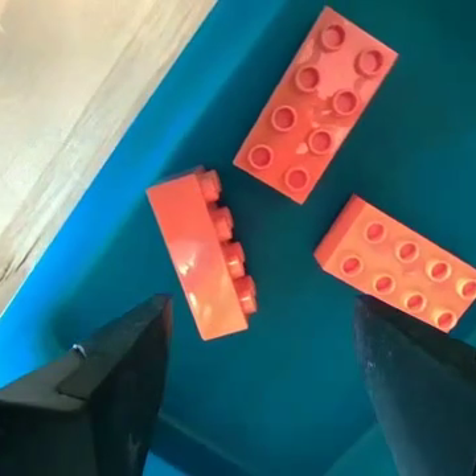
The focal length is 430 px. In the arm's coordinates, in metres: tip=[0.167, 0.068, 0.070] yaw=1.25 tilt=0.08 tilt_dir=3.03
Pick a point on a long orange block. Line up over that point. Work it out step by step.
Long orange block: at (343, 61)
Spot straight below the gripper: (256, 233)
Error right in the picture ≈ 0.030 m
Error up in the picture ≈ 0.069 m
Picture right, in the arm's axes = (cos(yaw), sin(yaw)) = (cos(1.25), sin(1.25)) = (0.315, 0.949)
Picture up, in the arm's axes = (-sin(yaw), cos(yaw)) = (-0.949, 0.315)
Move = error right × picture right + error up × picture up = 0.030 × (0.315, 0.949) + 0.069 × (-0.949, 0.315) = (-0.056, 0.050) m
New position = tip + move = (0.167, 0.068) + (-0.056, 0.050) = (0.111, 0.118) m
Length of the move = √((-0.056)² + 0.050²) = 0.075 m
Lined up already (within 0.02 m)? 0.075 ≥ 0.02, so no
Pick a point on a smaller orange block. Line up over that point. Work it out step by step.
Smaller orange block: at (196, 222)
Spot straight below the gripper: (256, 233)
Error right in the picture ≈ -0.024 m
Error up in the picture ≈ 0.012 m
Picture right, in the arm's axes = (cos(yaw), sin(yaw)) = (cos(1.25), sin(1.25)) = (0.315, 0.949)
Picture up, in the arm's axes = (-sin(yaw), cos(yaw)) = (-0.949, 0.315)
Move = error right × picture right + error up × picture up = -0.024 × (0.315, 0.949) + 0.012 × (-0.949, 0.315) = (-0.019, -0.019) m
New position = tip + move = (0.167, 0.068) + (-0.019, -0.019) = (0.148, 0.049) m
Length of the move = √((-0.019)² + (-0.019)²) = 0.027 m
Lined up already (within 0.02 m)? 0.027 ≥ 0.02, so no
